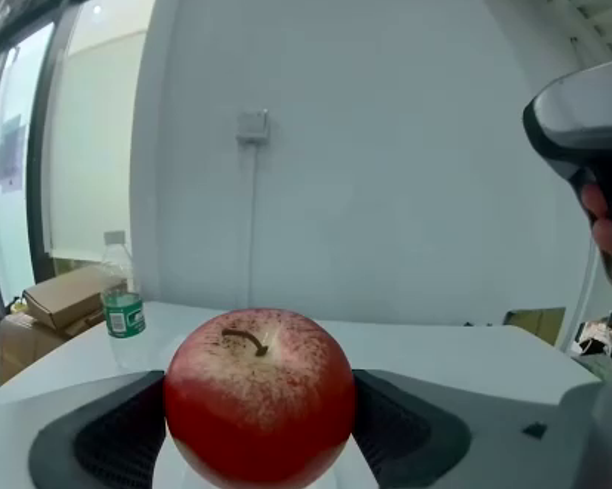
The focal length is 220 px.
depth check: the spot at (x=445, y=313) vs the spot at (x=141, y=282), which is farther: The spot at (x=445, y=313) is the more distant one.
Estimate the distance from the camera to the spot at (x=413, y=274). Maybe 0.664 m.
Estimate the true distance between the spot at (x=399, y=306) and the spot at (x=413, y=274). They're about 0.107 m apart.
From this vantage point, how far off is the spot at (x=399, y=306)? The spot at (x=399, y=306) sits about 0.671 m away.
